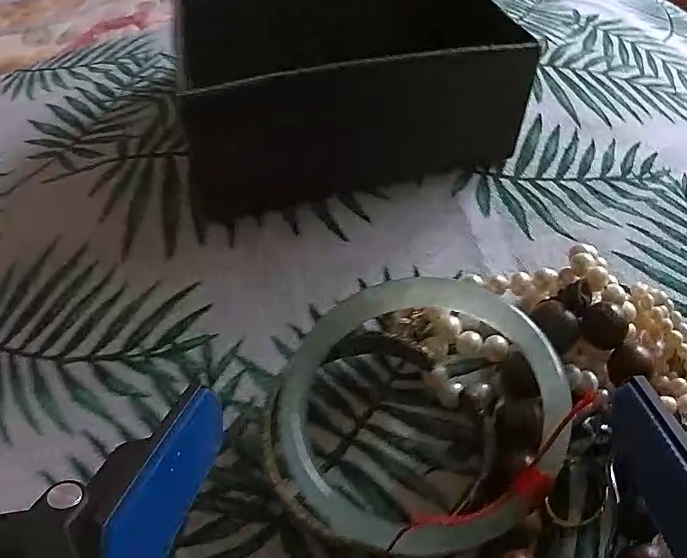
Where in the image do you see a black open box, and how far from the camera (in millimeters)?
(335, 74), 149 millimeters

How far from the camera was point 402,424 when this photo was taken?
5.54 inches

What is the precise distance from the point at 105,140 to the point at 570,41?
27.6cm

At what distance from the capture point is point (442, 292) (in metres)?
0.14

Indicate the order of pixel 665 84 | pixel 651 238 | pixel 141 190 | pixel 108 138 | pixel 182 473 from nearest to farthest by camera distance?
pixel 182 473 < pixel 651 238 < pixel 141 190 < pixel 108 138 < pixel 665 84

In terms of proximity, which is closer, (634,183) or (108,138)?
(634,183)

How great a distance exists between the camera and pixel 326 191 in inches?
7.44

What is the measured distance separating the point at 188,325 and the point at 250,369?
2.6 cm

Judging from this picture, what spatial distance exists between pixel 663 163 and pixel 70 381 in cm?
26.1

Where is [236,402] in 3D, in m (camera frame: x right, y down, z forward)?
(-0.032, 0.035, 0.146)

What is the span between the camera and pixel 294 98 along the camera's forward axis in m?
0.15

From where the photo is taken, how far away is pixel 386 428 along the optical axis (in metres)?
0.14

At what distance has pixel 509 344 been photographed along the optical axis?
14.1 centimetres

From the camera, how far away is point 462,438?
13.8cm

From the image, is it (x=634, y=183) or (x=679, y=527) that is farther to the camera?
(x=634, y=183)

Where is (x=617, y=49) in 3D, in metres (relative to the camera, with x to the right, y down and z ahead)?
(0.173, -0.148, 0.277)

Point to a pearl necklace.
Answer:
(648, 320)

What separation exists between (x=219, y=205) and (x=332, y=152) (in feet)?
0.14

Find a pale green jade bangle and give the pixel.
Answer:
(327, 480)

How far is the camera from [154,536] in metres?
0.08
